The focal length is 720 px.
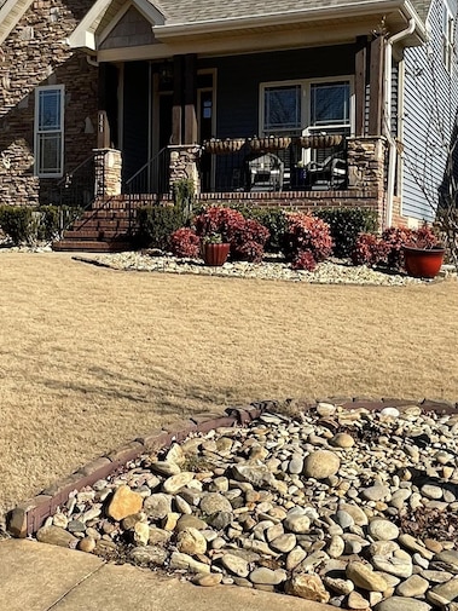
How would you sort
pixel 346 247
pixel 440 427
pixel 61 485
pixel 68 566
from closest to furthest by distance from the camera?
1. pixel 68 566
2. pixel 61 485
3. pixel 440 427
4. pixel 346 247

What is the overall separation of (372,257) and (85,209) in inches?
225

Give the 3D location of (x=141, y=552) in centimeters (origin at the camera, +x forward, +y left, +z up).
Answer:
(310, 36, -102)

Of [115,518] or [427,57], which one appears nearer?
[115,518]

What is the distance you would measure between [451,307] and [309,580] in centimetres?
628

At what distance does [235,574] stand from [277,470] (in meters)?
0.90

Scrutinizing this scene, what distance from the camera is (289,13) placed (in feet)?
39.6

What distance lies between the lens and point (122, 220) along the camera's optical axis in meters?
12.8

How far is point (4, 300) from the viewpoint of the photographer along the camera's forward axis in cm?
794

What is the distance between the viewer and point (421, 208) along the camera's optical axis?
16900 millimetres

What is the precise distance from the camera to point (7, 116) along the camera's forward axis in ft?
52.2

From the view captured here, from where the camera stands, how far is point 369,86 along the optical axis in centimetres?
1250

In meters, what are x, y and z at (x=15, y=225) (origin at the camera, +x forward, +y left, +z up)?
(13.18, 3.98, 1.48)

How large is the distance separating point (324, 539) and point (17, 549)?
4.25 ft

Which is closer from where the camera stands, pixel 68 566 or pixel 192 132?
pixel 68 566

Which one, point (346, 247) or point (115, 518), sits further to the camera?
point (346, 247)

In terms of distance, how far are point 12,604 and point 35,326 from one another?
4419 mm

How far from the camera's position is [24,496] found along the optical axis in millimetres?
3454

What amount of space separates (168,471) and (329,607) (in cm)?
121

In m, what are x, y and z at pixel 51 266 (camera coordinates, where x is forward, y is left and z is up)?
(10.36, 2.58, 0.56)

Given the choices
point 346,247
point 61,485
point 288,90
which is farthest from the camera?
point 288,90

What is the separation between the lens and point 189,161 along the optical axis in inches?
518

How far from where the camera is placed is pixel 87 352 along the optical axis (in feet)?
19.6
